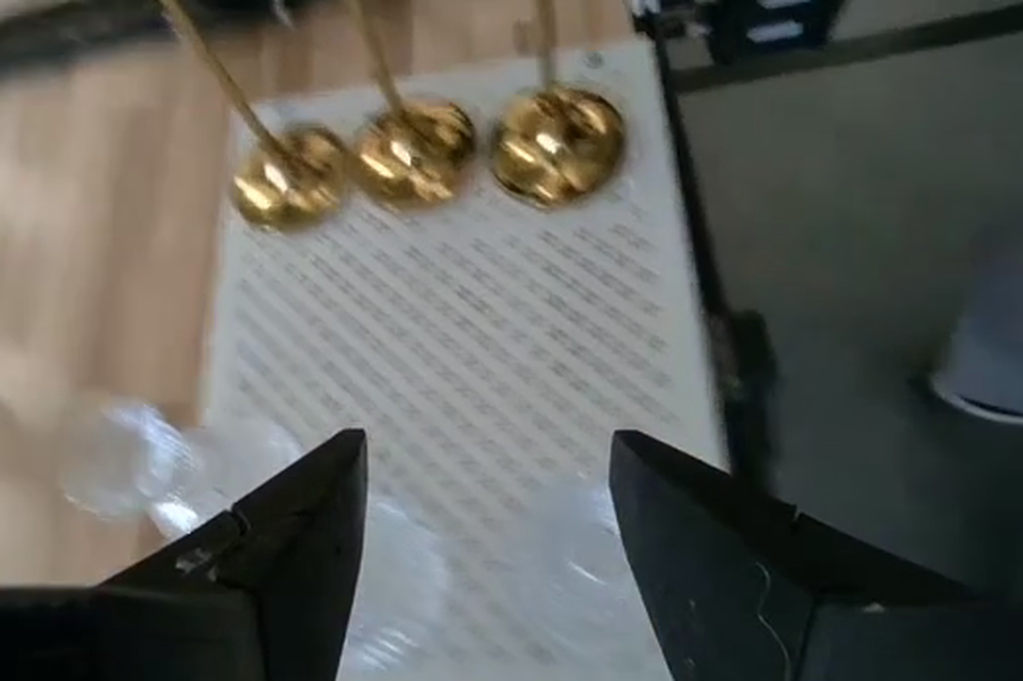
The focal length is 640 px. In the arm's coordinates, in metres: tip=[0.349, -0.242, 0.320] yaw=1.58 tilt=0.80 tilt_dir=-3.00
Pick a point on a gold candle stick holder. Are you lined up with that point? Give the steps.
Gold candle stick holder: pixel (415, 144)
Spot straight below the gripper: (512, 576)
Gap right in the image ≈ -0.036 m
Gap up in the image ≈ 0.201 m
Image right, in the arm's axes = (cos(yaw), sin(yaw)) = (cos(1.58), sin(1.58)) = (-0.009, 1.000)
Image up, in the arm's axes = (-sin(yaw), cos(yaw)) = (-1.000, -0.009)
Move = gap right * image right + gap up * image up = -0.036 * (-0.009, 1.000) + 0.201 * (-1.000, -0.009) = (-0.201, -0.038) m
Goal = tip + move = (0.349, -0.242) + (-0.201, -0.038) = (0.148, -0.280) m
Length of the move = sqrt((-0.201)^2 + (-0.038)^2) = 0.205 m
Lined up (within 0.02 m)? 0.205 >= 0.02, so no
